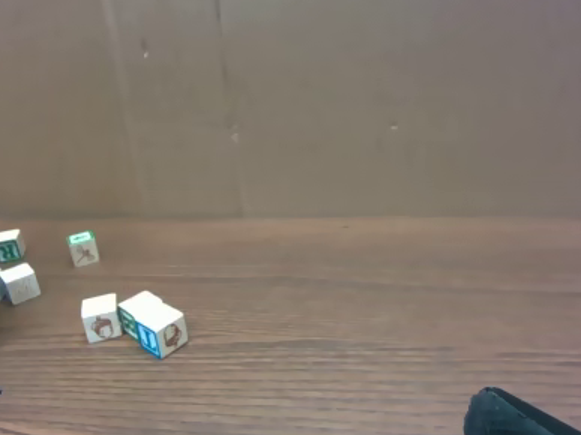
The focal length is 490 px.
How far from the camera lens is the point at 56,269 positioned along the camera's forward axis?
54.8cm

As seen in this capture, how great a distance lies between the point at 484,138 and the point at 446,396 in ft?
1.09

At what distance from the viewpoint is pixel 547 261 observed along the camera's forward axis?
50.4cm

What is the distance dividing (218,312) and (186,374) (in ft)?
0.28

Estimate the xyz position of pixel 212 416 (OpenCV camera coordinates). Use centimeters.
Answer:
(-5.5, 14.0, 33.4)

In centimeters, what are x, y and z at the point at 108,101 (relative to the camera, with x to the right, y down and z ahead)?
(-23.9, -15.3, 62.0)

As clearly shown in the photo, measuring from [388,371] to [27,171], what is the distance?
589mm

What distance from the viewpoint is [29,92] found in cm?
63.5

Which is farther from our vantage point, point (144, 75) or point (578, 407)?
point (144, 75)

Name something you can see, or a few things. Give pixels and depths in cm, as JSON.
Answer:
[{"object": "plain tan panel", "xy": [361, 86], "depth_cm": 57.1}]

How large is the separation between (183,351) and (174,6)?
397 millimetres

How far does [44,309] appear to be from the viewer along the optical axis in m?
0.47

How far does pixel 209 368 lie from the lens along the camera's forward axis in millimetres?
380

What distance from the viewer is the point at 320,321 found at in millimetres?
431

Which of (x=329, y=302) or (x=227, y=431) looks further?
(x=329, y=302)

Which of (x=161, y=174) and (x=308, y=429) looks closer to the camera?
(x=308, y=429)

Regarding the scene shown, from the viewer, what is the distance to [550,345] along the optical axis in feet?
1.28

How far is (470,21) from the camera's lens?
1.739 ft
